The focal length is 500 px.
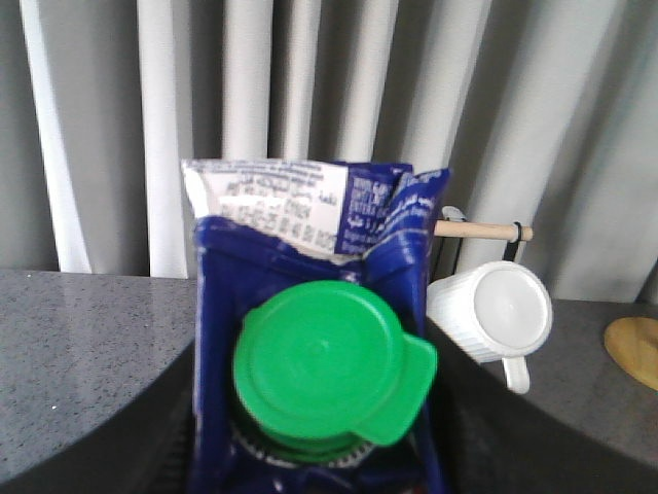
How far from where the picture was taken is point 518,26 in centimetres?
51.5

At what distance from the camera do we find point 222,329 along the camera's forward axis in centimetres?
8.7

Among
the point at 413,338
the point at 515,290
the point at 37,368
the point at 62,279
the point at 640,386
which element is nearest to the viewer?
the point at 413,338

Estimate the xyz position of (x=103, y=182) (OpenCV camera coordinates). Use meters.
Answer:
(-0.254, -0.047, 0.569)

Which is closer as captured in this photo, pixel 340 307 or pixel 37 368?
pixel 340 307

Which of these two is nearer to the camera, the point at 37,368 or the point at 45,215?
the point at 37,368

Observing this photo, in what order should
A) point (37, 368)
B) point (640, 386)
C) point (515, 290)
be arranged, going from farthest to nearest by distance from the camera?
1. point (640, 386)
2. point (37, 368)
3. point (515, 290)

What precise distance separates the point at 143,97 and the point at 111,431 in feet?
1.637

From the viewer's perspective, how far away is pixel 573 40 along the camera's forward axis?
19.20 inches

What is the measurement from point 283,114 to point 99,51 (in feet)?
0.627

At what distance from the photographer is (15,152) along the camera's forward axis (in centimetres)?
56.6

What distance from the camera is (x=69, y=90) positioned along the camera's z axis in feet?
1.655

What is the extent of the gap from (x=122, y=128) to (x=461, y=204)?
0.403m

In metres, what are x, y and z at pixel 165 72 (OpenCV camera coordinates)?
(-0.161, -0.149, 0.497)

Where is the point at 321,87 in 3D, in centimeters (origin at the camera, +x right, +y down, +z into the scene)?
(-0.9, -14.2, 52.4)

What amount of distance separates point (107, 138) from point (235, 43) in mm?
185

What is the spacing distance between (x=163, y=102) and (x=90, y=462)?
492mm

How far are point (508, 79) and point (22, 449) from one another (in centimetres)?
56.9

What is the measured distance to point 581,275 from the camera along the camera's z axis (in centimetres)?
66.8

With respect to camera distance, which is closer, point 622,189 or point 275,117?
point 275,117

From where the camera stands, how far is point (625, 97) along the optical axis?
0.562 meters

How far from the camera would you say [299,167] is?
0.319ft

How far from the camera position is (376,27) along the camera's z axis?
1.551 feet
